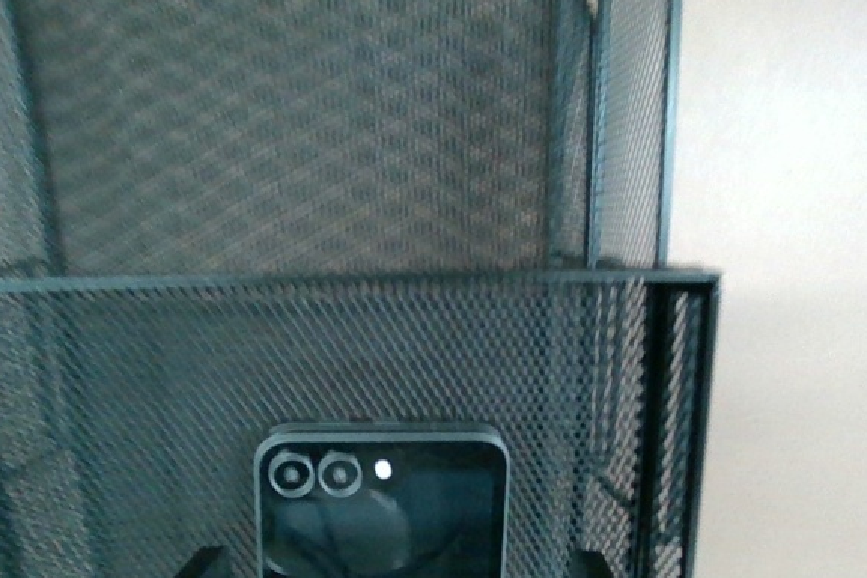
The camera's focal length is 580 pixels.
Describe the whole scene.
A dark metal mesh holder or basket fills most of the view, with a bright, pale plain surface to its right. A dark, glossy phone with two round camera lenses and a small white flash is in front of the mesh at the bottom. Dark tips, probably the gripper's, show at the bottom edge on either side of the phone.
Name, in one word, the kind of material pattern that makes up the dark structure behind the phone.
Mesh
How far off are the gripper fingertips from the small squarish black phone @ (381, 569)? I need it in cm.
roughly 1.3cm
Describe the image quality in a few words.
Soft, grainy and slightly blurry
